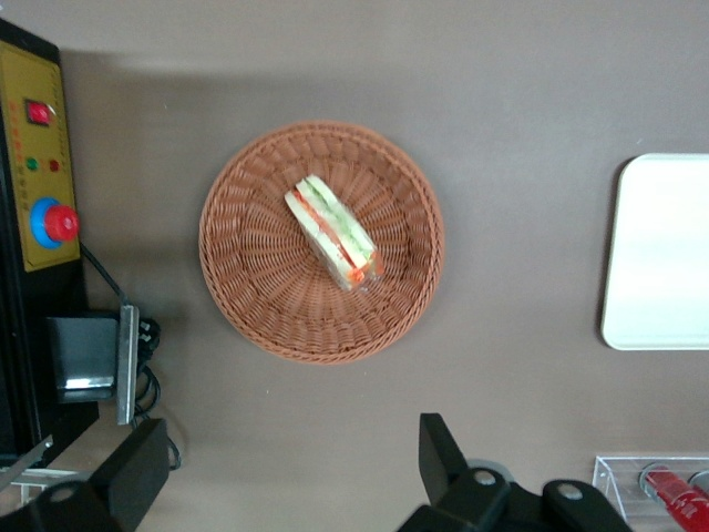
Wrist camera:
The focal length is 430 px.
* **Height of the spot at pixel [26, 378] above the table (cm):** 12.8
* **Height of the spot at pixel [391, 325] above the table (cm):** 4.6
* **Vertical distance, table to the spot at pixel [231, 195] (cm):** 3.8
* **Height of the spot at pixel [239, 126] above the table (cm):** 0.0
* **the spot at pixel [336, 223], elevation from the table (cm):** 9.3
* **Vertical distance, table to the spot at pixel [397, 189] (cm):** 2.4
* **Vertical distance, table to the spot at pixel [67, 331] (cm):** 7.6
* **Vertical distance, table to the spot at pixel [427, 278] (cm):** 5.5
